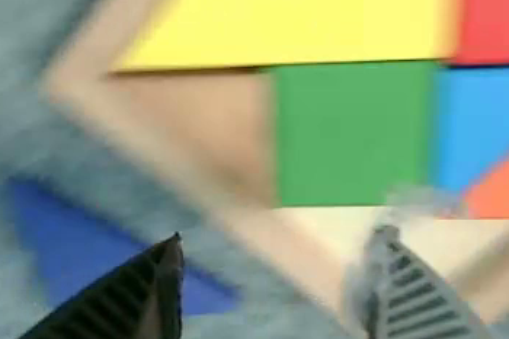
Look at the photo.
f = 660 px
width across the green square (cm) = 3.3
